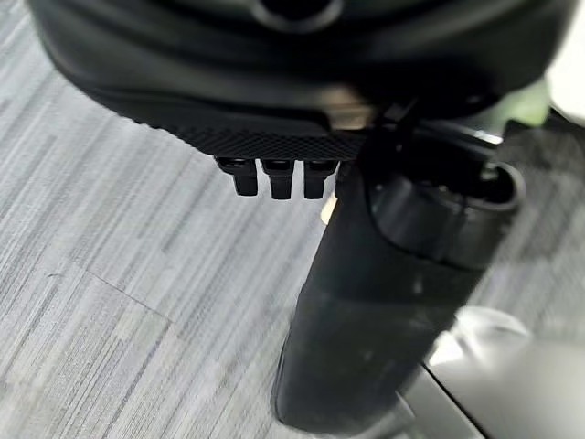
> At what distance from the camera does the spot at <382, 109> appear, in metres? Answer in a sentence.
The depth is 0.056 meters.
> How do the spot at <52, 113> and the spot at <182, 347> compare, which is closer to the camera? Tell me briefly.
The spot at <182, 347>, I think.
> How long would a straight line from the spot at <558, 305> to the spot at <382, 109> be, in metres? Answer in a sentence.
I get 0.721 meters.
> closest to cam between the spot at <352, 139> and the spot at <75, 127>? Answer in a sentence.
Pretty sure it's the spot at <352, 139>.
